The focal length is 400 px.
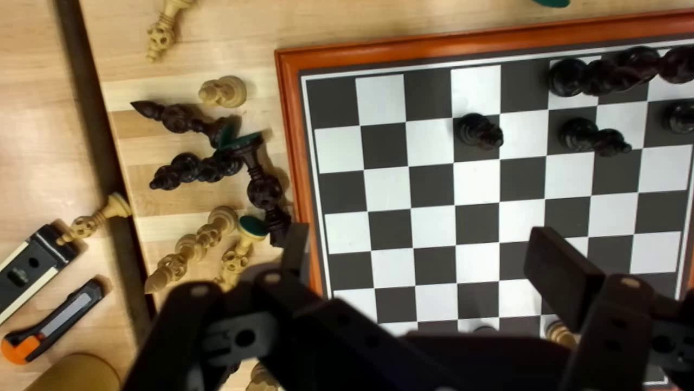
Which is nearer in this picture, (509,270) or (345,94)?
(345,94)

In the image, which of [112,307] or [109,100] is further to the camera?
[112,307]

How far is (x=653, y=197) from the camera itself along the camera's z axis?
13.78 inches

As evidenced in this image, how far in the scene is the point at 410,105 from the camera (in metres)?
0.338

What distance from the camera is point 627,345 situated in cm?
8.3

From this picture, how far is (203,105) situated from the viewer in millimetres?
363

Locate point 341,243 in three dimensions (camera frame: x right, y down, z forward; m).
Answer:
(-0.006, 0.044, 0.372)

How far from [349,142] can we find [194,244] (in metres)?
0.183

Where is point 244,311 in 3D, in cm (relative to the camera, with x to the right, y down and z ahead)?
(-2.8, 3.2, 10.9)

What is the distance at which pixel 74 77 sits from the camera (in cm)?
36.5

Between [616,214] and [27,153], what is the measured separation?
550 mm

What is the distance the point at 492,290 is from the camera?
38.0 centimetres

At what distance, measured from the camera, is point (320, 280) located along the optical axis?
384mm

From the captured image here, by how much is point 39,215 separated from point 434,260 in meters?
0.392

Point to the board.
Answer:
(432, 225)

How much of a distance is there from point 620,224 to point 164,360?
1.294 ft

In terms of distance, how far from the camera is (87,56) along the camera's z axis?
1.234 ft

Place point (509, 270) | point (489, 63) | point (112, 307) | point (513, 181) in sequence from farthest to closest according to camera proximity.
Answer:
point (112, 307), point (509, 270), point (513, 181), point (489, 63)
